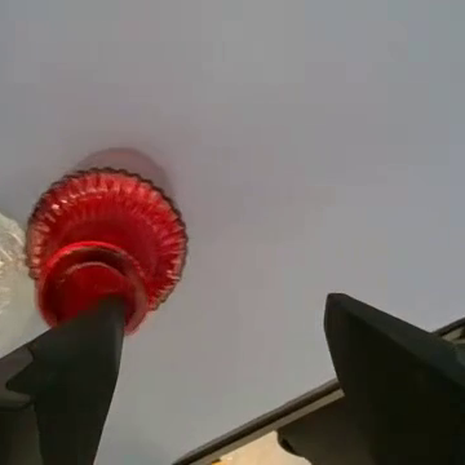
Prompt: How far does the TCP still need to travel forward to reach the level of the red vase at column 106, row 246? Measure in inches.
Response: about 0.5 in

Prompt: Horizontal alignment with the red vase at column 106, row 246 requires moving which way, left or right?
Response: left

